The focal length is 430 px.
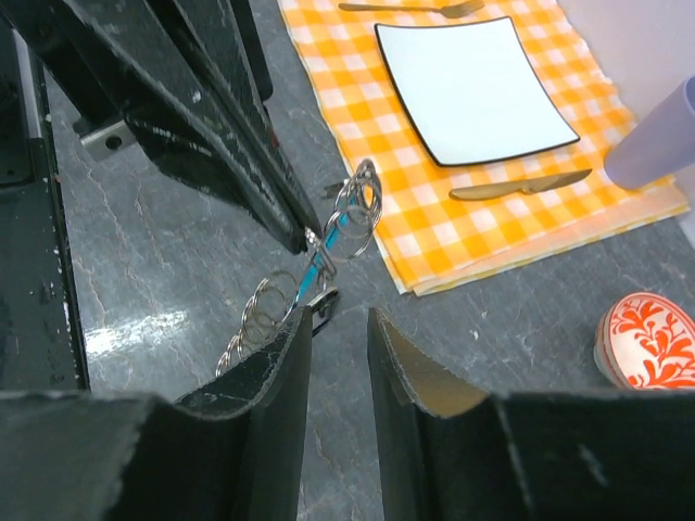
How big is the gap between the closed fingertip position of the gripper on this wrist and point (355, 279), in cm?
27.9

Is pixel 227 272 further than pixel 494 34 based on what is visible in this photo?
No

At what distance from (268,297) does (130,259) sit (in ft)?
0.429

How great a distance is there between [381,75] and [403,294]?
283 mm

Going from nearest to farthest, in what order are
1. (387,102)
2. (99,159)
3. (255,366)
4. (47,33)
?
(255,366) → (47,33) → (99,159) → (387,102)

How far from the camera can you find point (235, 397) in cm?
7.7

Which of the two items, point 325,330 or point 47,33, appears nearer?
point 47,33

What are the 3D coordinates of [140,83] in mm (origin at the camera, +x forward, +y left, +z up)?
(142, 69, 60)

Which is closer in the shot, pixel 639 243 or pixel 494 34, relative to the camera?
pixel 639 243

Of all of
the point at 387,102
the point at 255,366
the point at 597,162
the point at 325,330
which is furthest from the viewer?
the point at 597,162

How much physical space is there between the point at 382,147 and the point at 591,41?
0.416 metres

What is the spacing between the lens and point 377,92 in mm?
516

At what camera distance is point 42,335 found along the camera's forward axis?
1.146ft

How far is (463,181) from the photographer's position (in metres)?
0.496

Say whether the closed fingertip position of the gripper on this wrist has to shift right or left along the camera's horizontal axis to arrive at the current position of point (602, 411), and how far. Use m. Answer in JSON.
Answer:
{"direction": "right", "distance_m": 0.022}

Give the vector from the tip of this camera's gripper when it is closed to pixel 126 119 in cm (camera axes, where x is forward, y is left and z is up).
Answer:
(0.1, 7.6, 7.1)

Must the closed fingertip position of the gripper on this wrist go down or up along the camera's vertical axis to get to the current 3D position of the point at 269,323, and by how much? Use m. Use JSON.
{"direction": "down", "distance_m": 0.037}

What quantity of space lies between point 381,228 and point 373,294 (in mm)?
71

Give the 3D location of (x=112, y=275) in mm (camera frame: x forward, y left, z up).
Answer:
(381, 211, -12)

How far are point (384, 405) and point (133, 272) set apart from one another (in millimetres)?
351

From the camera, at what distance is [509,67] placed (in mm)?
569

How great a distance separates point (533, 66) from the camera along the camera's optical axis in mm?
599

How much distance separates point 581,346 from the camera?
17.93 inches

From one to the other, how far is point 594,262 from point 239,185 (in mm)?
490

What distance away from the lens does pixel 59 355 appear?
34.7cm

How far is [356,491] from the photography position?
0.358 meters

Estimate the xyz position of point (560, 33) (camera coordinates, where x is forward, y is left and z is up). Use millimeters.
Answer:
(642, -329, 349)
